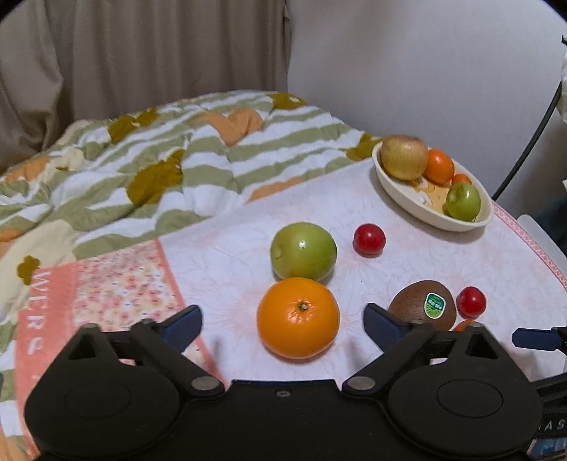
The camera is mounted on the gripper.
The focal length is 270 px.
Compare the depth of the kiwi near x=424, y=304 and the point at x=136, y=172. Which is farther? The point at x=136, y=172
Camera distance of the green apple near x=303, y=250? Roughly 20.3cm
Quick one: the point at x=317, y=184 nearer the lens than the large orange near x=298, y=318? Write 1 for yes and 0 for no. 0
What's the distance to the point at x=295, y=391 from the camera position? Roughly 6.1cm
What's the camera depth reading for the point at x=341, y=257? Roughly 25.8cm
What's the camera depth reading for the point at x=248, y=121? Roughly 80.8cm
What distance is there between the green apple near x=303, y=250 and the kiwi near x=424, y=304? Roughly 10.4cm
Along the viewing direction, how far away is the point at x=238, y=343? Roughly 19.3cm
